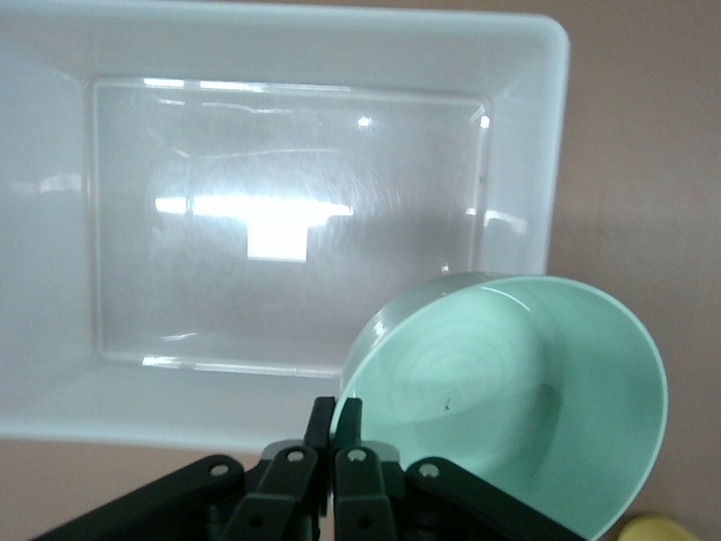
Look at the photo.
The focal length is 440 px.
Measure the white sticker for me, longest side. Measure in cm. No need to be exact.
Somewhere around 5 centimeters.

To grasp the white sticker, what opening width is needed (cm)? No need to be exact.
About 3 centimeters across.

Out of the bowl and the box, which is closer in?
The bowl is nearer.

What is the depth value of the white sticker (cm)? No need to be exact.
The camera is 33 centimeters from the white sticker.

